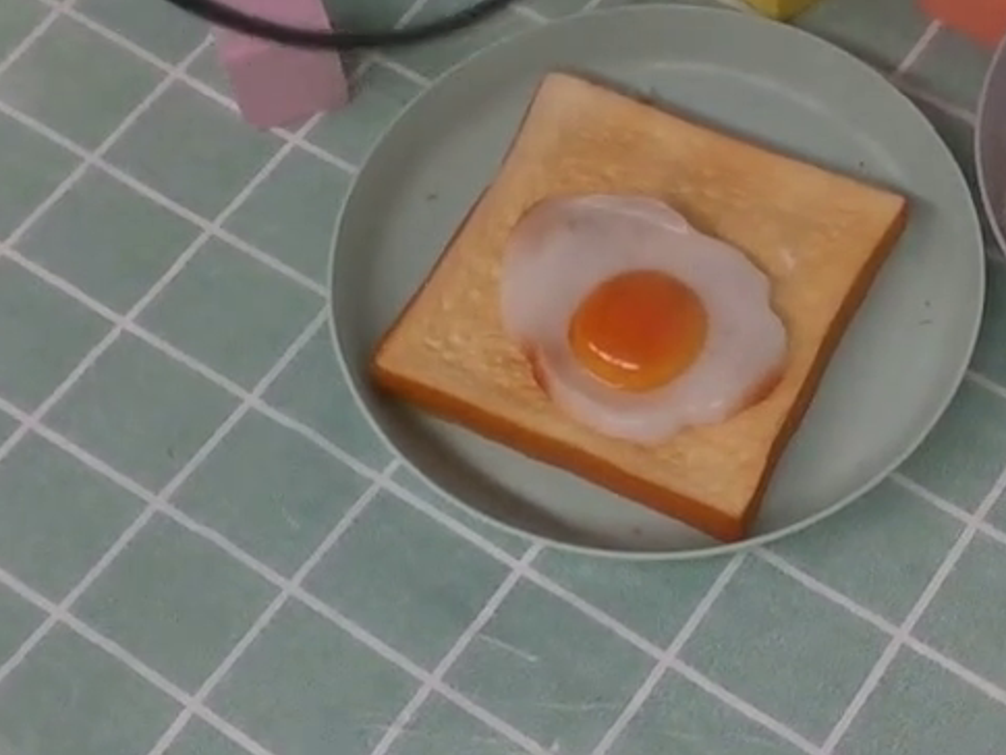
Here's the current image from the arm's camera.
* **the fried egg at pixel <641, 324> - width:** 0.07 m
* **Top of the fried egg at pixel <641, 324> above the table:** 0.03 m
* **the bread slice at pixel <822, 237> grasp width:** 0.11 m
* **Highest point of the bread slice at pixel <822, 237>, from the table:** 0.02 m
